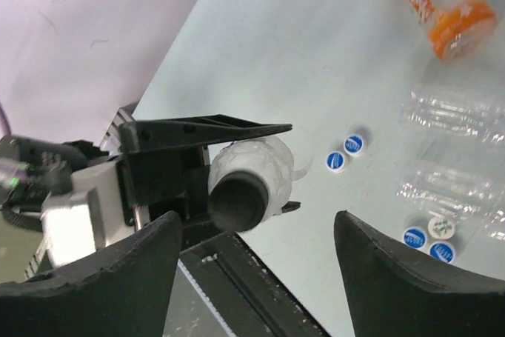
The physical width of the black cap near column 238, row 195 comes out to 0.032 meters.
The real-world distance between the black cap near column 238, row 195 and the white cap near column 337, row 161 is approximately 0.330 meters.
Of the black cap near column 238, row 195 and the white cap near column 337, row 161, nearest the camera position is the black cap.
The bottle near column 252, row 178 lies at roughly 0.166 meters from the camera.
